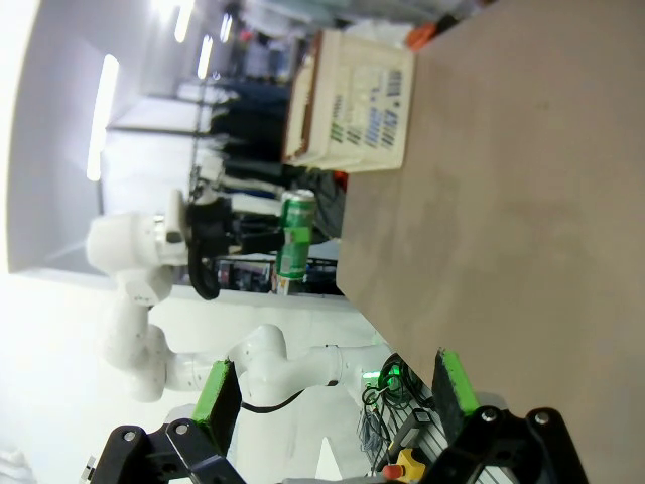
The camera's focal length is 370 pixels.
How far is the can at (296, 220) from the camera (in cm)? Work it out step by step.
Physical size ≈ 14.1 cm
Edges: (291, 279), (300, 189)
Apparent size = √((300 - 291)² + (279 - 189)²) = 90 px
Distance from the camera = focal length × physical size / apparent size = 370 × 14.1 / 90 = 58.0 cm
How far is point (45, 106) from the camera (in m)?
1.56
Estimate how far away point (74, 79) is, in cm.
170.1
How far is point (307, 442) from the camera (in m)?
1.96
